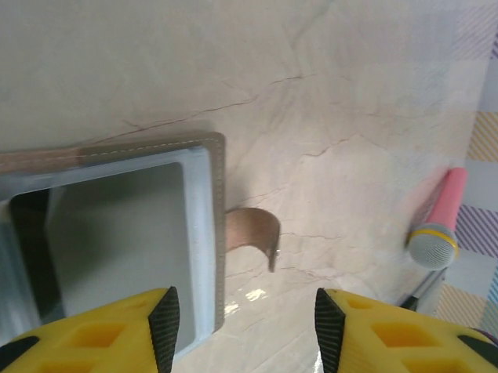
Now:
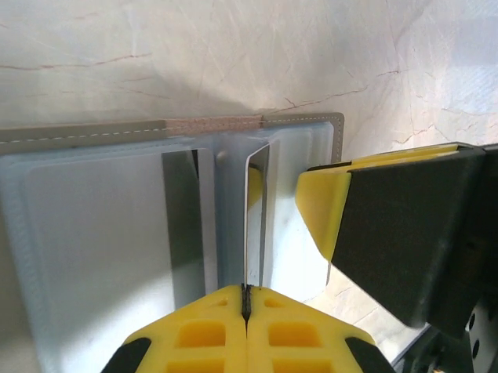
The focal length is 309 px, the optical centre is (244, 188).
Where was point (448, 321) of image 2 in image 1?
moved
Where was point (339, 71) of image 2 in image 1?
[210, 82]
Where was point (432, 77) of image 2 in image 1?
[350, 81]
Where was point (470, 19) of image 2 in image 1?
[392, 17]
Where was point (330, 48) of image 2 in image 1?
[190, 55]
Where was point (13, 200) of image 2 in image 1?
out of view
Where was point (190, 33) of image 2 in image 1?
out of view
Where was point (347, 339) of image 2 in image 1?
on the gripper
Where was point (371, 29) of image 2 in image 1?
[253, 30]
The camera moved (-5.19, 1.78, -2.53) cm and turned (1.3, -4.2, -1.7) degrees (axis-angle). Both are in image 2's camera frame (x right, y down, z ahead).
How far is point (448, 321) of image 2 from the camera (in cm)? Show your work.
Match in image 1: it moved, so can't triangulate
Depth by eye ≈ 9.8 cm
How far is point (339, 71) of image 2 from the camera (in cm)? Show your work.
Match in image 1: (210, 82)
Lens distortion: small
Corrected for the turn = (210, 82) rotated by (-1.3, 4.2, 1.7) degrees = (236, 90)
Shift in x = 236 − 339 = -103 px
Pixels from centre = 236 − 244 = -8 px
Depth = (focal length × move right − pixels from centre × move ahead) / shift = (309 × (-5.19) − (-8) × (-2.53)) / (-103) = (-1603.71 − 20.24) / (-103) = -1623.95 / (-103) = 15.8 cm
